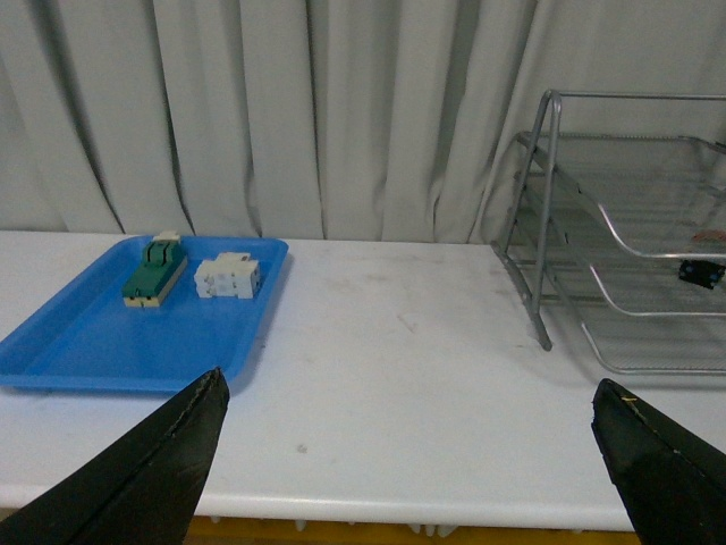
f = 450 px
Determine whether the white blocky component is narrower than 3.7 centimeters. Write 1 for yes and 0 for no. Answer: 0
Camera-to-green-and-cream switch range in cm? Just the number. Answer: 60.8
